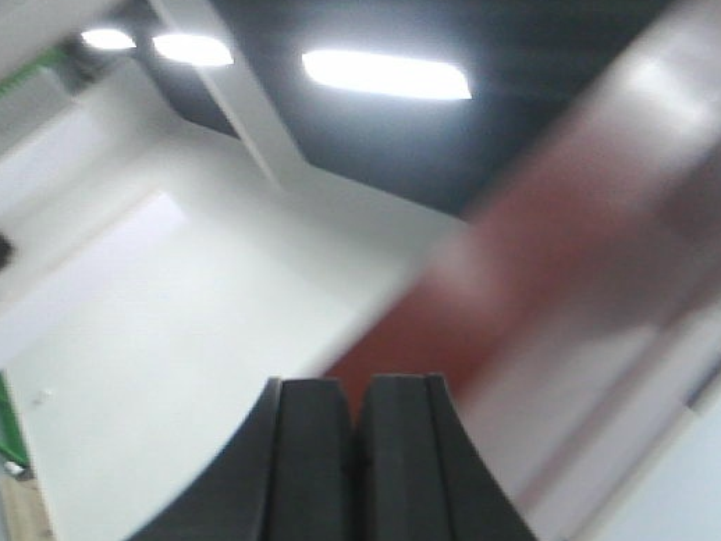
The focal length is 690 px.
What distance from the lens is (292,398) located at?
0.339 feet

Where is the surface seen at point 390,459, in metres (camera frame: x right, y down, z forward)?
(0.004, 0.024, 0.089)

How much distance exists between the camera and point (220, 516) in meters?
0.079

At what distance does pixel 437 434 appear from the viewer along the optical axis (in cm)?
9.7

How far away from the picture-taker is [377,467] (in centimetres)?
8.7

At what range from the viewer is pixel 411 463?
0.089 m

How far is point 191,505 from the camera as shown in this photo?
0.265 feet

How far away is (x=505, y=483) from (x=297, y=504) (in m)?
0.418

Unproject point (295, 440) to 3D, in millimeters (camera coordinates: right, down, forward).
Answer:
(-9, 23, 94)

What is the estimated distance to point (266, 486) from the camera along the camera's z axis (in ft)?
0.281

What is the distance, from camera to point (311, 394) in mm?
105

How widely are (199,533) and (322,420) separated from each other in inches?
1.06

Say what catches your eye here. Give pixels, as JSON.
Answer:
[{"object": "brown door", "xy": [551, 238]}]

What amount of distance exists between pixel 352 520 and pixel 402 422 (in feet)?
0.063
